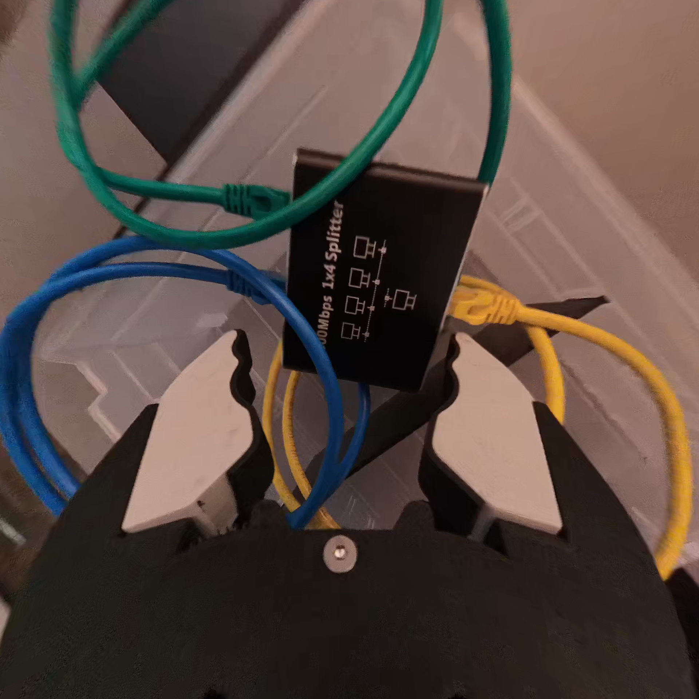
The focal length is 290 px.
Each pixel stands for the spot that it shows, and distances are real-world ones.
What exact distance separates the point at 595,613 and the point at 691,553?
0.18 metres

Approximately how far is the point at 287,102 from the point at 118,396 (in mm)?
157

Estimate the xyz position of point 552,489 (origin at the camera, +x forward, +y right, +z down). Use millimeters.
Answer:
(63, 44, 30)

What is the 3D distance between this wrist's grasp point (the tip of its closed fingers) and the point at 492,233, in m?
0.09

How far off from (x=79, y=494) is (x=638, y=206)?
0.904 ft

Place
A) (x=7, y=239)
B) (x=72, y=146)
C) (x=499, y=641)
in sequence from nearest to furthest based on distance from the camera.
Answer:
(x=499, y=641), (x=72, y=146), (x=7, y=239)

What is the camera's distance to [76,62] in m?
0.22

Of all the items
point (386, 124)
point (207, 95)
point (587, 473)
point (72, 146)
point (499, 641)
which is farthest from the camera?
point (207, 95)

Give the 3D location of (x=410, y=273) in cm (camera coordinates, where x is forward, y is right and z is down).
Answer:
(10.5, 2.2, -2.7)

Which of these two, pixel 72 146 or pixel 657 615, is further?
pixel 72 146

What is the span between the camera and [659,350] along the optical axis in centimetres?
11.3

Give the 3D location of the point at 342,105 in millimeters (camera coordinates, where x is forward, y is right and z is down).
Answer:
(132, -3, -110)

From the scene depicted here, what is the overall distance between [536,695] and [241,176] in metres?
0.17

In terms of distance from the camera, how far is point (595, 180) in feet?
0.29

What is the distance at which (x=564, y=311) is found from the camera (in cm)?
13.1

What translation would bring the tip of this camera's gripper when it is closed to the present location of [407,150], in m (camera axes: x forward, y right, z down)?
(0.020, 0.033, -0.102)

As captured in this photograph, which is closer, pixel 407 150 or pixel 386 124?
pixel 386 124

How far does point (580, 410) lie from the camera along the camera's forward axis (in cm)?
19.5

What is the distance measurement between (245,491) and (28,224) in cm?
33.7

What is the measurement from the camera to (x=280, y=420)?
232mm

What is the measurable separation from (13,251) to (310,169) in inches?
12.88

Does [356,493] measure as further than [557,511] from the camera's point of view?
Yes

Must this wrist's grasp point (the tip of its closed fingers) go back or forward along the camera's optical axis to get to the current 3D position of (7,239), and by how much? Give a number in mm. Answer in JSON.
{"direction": "forward", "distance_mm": 112}

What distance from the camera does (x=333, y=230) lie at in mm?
101

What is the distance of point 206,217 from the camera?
0.14m

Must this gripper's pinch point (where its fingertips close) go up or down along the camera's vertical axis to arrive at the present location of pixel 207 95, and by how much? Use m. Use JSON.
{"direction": "up", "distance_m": 0.168}

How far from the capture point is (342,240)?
103mm
